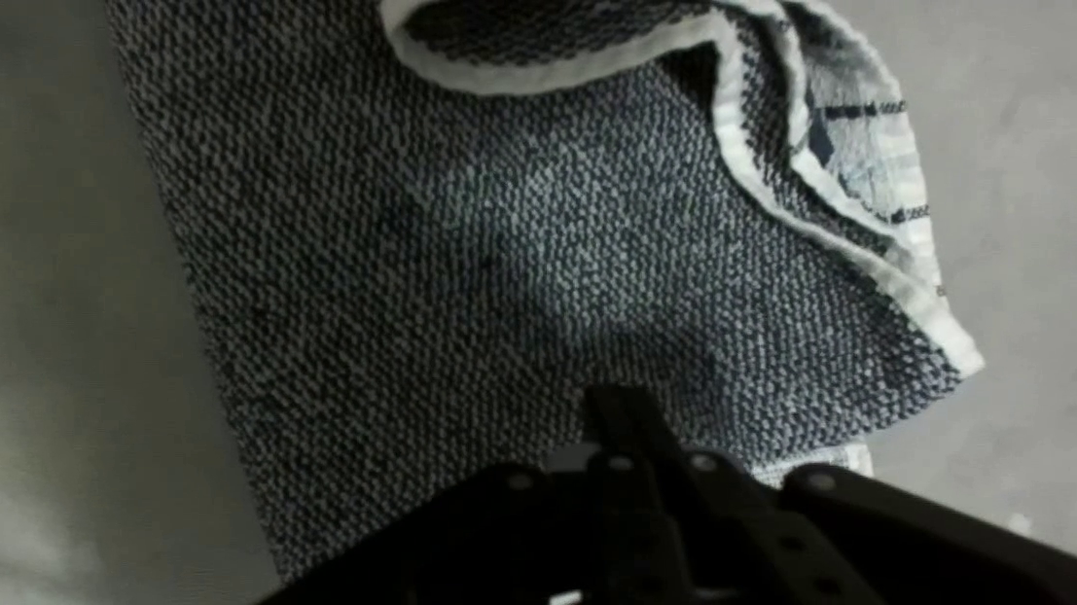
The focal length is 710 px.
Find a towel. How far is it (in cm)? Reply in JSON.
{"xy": [518, 200], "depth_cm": 20.6}
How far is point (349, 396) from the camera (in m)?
0.197
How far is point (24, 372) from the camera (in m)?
0.219
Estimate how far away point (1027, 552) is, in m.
0.102
